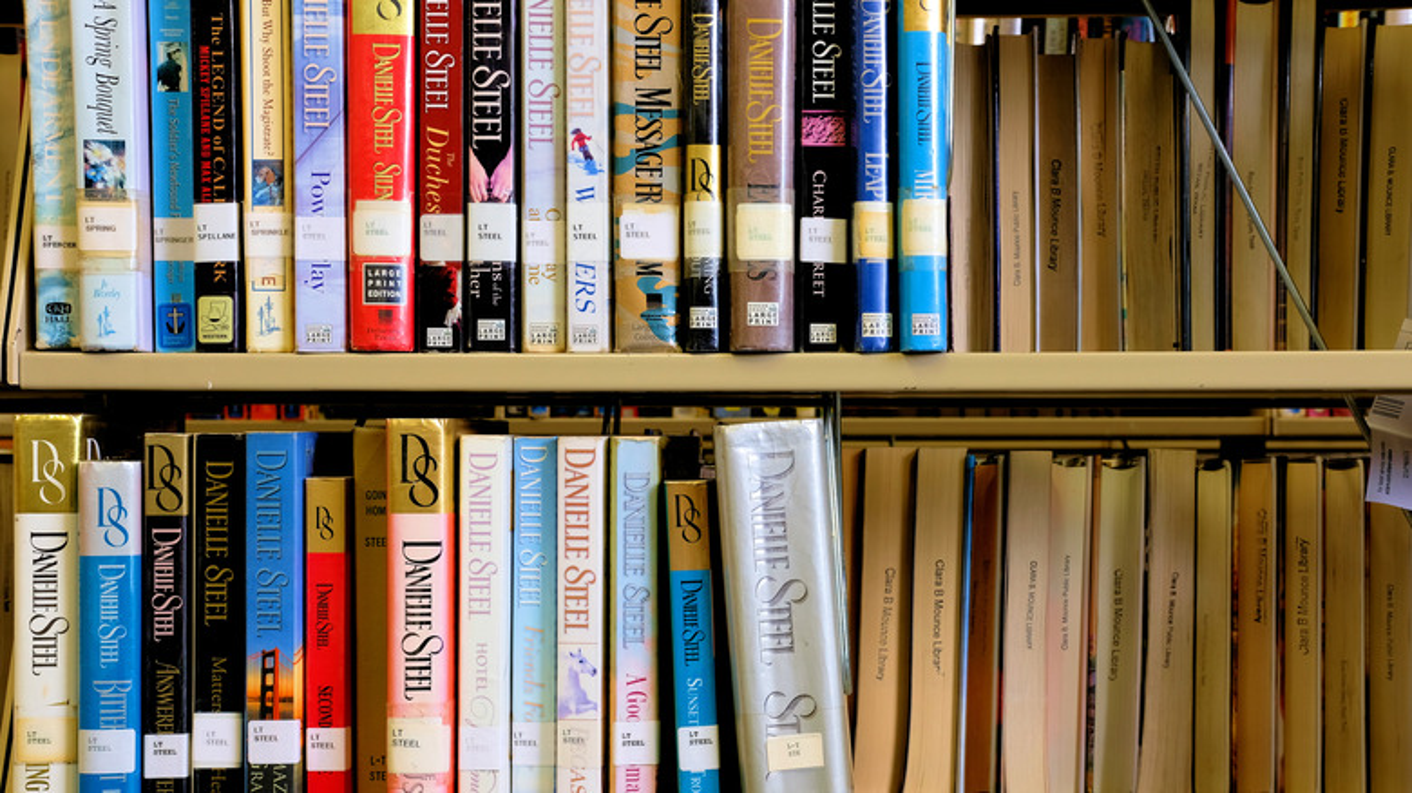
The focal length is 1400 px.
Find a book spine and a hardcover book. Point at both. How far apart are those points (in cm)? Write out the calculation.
Book spine: pixel (47, 600), depth ≈ 79.1 cm
Hardcover book: pixel (218, 611), depth ≈ 79.4 cm
Gap across the image ≈ 9.5 cm
Depth gap = 79.4 - 79.1 = 0.3 cm
Total distance = √(gap across the image² + depth gap²) = √(9.5² + 0.3²) = 9.5 cm
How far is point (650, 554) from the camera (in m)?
0.789
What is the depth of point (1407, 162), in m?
0.856
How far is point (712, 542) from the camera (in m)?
0.791
